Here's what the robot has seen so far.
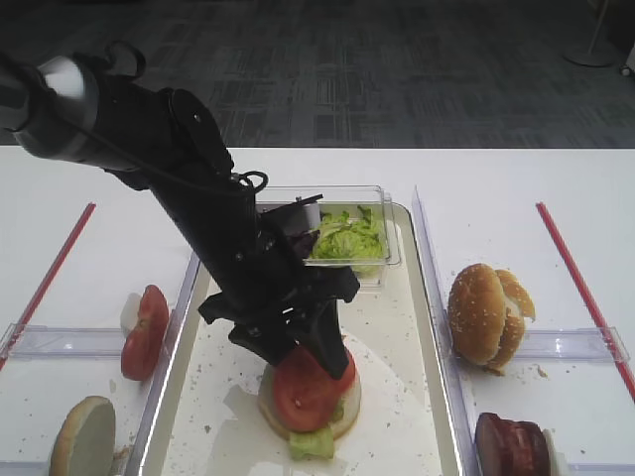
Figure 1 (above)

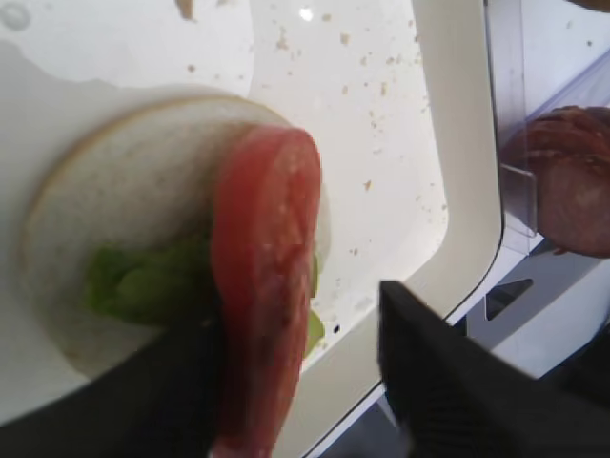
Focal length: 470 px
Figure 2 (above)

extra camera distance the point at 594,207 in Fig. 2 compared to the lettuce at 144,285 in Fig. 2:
75 mm
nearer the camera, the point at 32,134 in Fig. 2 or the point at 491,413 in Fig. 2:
The point at 491,413 in Fig. 2
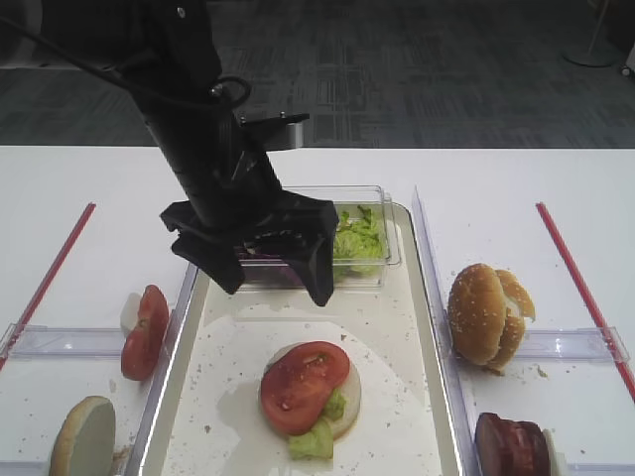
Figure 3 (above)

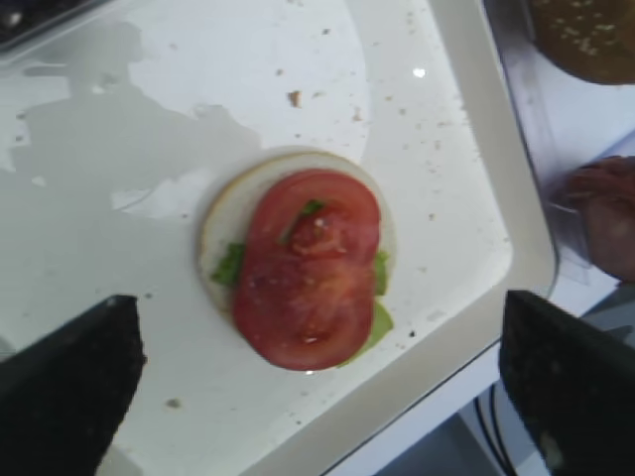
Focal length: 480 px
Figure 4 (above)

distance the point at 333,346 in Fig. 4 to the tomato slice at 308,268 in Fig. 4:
39 mm
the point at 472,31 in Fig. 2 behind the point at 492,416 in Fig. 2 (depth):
104 mm
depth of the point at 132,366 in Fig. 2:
78 mm
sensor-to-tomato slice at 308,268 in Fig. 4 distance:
204 mm
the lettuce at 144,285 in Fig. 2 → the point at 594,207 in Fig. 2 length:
176 mm
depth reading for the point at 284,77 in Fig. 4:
207 mm
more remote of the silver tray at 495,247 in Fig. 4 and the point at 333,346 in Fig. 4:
The silver tray at 495,247 in Fig. 4
